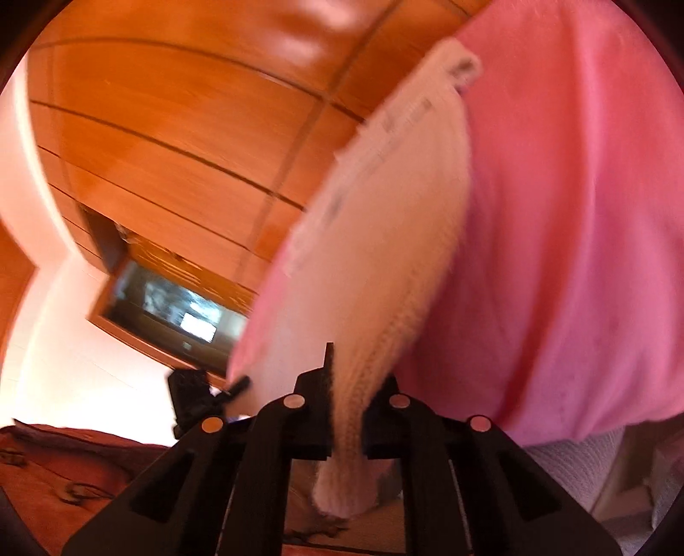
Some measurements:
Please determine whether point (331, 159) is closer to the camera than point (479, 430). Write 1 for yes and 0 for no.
0
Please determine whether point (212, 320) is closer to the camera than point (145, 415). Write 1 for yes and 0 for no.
0
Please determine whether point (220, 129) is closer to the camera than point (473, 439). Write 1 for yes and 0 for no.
0
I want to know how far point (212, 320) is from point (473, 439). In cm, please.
305.1 centimetres
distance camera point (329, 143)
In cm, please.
62.1 centimetres
